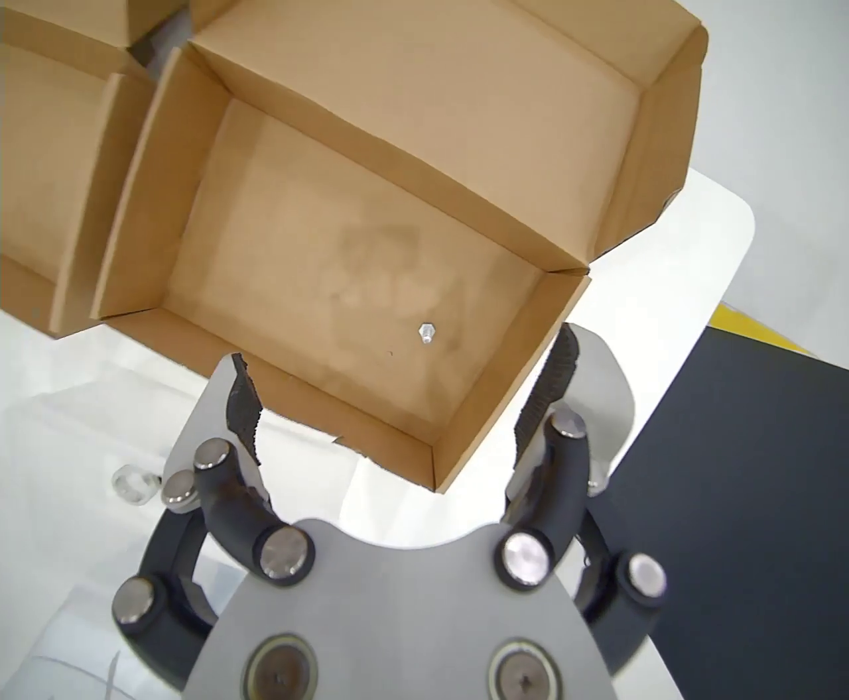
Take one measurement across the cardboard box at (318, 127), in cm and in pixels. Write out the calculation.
True size ≈ 31.2 cm
Edges: (174, 53), (587, 265)
Apparent size = √((587 - 174)² + (265 - 53)²) = 464 px
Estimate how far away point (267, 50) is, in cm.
19.9
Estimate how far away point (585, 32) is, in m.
0.26
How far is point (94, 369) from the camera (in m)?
0.33
